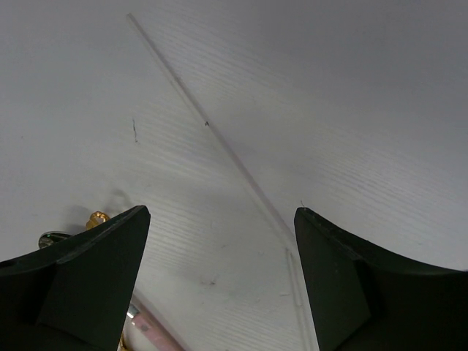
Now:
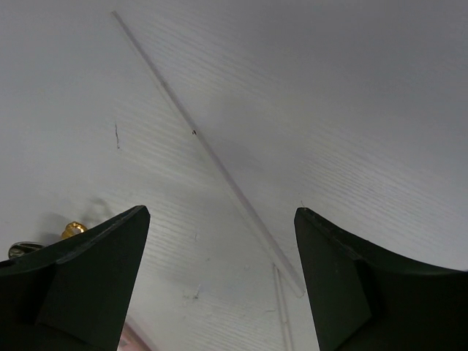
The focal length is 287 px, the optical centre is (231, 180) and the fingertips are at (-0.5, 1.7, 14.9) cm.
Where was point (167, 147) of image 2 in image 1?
[182, 139]
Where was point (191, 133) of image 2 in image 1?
[204, 124]
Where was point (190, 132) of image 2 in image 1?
[203, 124]
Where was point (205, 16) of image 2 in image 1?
[213, 14]
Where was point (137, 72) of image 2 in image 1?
[152, 69]
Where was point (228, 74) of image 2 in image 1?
[237, 68]
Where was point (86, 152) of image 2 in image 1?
[106, 146]
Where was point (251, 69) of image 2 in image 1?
[258, 62]
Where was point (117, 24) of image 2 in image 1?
[132, 25]
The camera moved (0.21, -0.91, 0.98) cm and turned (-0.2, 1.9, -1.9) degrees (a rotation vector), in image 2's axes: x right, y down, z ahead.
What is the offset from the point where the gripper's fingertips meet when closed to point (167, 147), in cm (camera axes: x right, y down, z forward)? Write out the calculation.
Match in image 1: (182, 139)
Lens distortion: small
Without the rotation = (182, 139) rotated by (0.2, -1.9, 1.9) degrees = (174, 136)
Disparity in y = 136 - 147 = -11 px
Pixels from centre = 136 - 180 = -44 px
Depth = (focal length * move down - pixels from centre * move ahead) / disparity = (287 * (-0.91) - (-44) * 0.98) / (-11) = (-261.17 - (-43.12)) / (-11) = -218.05 / (-11) = 19.8 cm
Right of the camera = (x - centre x) * depth / focal length = (167 - 231) * 19.8 / 287 = -4.4 cm
Down from the camera = (y - centre y) * depth / focal length = (147 - 180) * 19.8 / 287 = -2.3 cm
Offset = (right, down, depth) - fingertips = (-4.4, -2.3, 19.8) - (-0.5, 1.7, 14.9) = (-3.9, -4.0, 4.9) cm
Would closing now pinch that exact spot? no
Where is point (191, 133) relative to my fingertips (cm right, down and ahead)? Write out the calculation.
Match in image 1: (204, 124)
Lens distortion: small, but the shift is too small to rely on once the turn is undone
Depth ≈ 18.9 cm
Right of the camera = (x - centre x) * depth / focal length = (191 - 231) * 18.9 / 287 = -2.6 cm
Down from the camera = (y - centre y) * depth / focal length = (133 - 180) * 18.9 / 287 = -3.1 cm
Offset = (right, down, depth) - fingertips = (-2.6, -3.1, 18.9) - (-0.5, 1.7, 14.9) = (-2.1, -4.8, 4.0) cm
Would closing now pinch that exact spot? no
